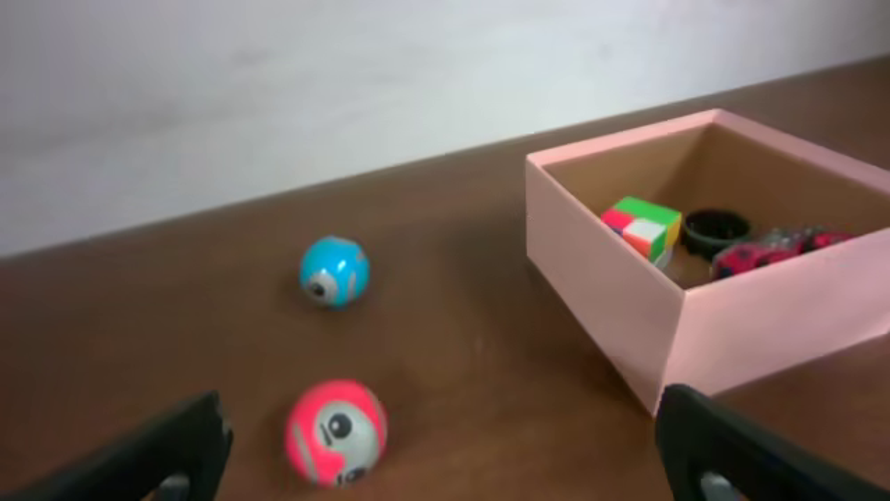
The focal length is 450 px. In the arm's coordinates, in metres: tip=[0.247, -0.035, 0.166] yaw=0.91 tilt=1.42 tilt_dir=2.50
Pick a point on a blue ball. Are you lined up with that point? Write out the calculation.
Blue ball: pixel (335, 269)
Going straight down, the gripper lands: below the image
Offset right in the image ≈ -0.108 m
Offset up in the image ≈ 0.239 m
Image right, in the arm's axes = (cos(yaw), sin(yaw)) = (cos(0.91), sin(0.91)) = (0.614, 0.790)
Image up, in the arm's axes = (-sin(yaw), cos(yaw)) = (-0.790, 0.614)
Move = offset right × image right + offset up × image up = -0.108 × (0.614, 0.790) + 0.239 × (-0.790, 0.614) = (-0.255, 0.061) m
New position = tip + move = (0.247, -0.035) + (-0.255, 0.061) = (-0.008, 0.026) m
Length of the move = √((-0.255)² + 0.061²) = 0.262 m
Lined up (within 0.02 m)? 0.262 ≥ 0.02, so no
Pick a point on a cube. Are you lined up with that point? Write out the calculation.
Cube: pixel (644, 221)
Going straight down, the gripper lands: below the image
Offset right in the image ≈ 0.145 m
Offset up in the image ≈ 0.255 m
Image right, in the arm's axes = (cos(yaw), sin(yaw)) = (cos(0.91), sin(0.91)) = (0.614, 0.790)
Image up, in the arm's axes = (-sin(yaw), cos(yaw)) = (-0.790, 0.614)
Move = offset right × image right + offset up × image up = 0.145 × (0.614, 0.790) + 0.255 × (-0.790, 0.614) = (-0.112, 0.271) m
New position = tip + move = (0.247, -0.035) + (-0.112, 0.271) = (0.135, 0.236) m
Length of the move = √((-0.112)² + 0.271²) = 0.293 m
Lined up (within 0.02 m)? 0.293 ≥ 0.02, so no
